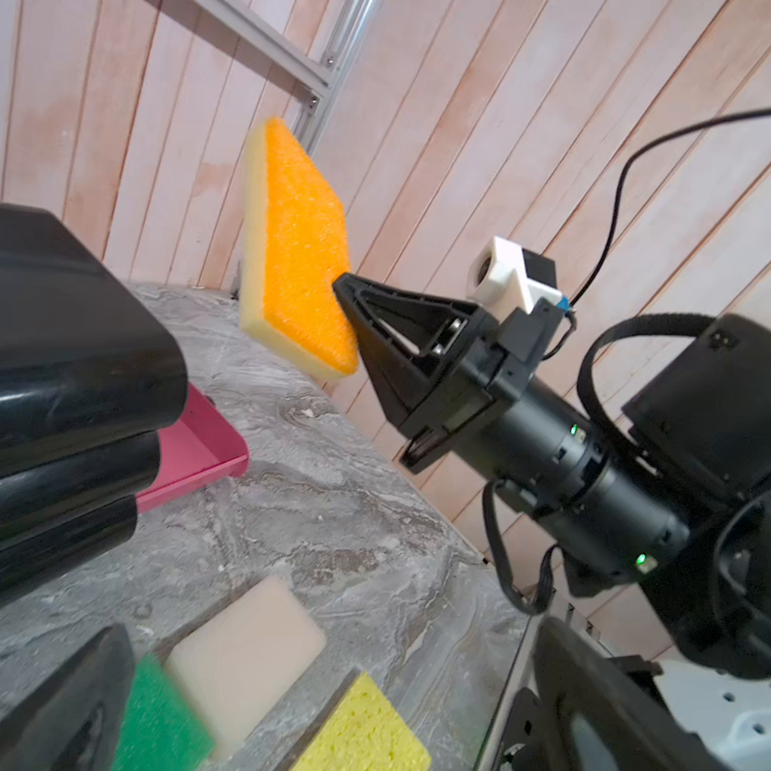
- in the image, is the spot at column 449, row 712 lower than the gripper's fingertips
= yes
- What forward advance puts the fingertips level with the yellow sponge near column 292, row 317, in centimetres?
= 12.1
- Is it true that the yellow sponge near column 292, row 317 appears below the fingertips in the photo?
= no
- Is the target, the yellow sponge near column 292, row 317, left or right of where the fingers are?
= left
